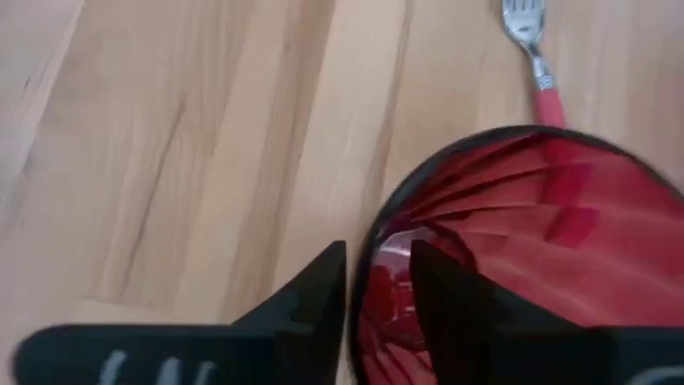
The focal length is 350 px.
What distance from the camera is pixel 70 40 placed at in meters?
0.19

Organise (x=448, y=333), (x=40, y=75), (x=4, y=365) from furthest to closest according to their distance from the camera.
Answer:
(x=40, y=75), (x=4, y=365), (x=448, y=333)

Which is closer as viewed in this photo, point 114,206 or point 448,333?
point 448,333

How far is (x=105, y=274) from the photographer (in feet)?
0.56

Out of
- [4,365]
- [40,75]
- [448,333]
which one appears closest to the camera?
[448,333]

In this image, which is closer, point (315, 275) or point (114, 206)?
point (315, 275)

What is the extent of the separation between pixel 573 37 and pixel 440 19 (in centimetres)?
8.3

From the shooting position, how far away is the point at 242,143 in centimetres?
18.6

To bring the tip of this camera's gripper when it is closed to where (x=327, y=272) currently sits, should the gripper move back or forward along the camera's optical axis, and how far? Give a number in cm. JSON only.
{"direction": "back", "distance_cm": 3.0}

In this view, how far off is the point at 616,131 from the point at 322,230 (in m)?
0.18

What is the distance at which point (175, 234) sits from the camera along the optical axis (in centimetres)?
17.6

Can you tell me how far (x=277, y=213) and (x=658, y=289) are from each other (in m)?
0.20

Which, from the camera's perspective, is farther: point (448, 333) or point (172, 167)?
point (172, 167)

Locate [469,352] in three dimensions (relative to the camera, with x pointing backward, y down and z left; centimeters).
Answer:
(-6.5, 3.0, -2.4)

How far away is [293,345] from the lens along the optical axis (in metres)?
0.04

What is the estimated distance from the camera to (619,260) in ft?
0.59

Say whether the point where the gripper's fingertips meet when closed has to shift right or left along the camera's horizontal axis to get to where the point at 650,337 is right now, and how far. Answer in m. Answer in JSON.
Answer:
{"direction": "right", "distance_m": 0.020}

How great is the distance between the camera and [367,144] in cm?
19.0

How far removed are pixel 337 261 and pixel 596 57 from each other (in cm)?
22.2

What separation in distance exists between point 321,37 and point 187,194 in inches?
4.54

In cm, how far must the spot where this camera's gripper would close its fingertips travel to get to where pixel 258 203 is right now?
9.2

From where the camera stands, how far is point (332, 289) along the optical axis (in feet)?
0.23

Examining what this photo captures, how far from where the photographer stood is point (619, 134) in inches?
7.88

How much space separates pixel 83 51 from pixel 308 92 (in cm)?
12.7

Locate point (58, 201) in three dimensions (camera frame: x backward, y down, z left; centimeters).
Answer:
(-17.6, 0.4, 14.7)

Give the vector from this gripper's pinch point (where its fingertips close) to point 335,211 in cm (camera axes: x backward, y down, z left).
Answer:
(-7.4, -1.0, 1.5)

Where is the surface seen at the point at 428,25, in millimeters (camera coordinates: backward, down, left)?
(-205, -101, -50)
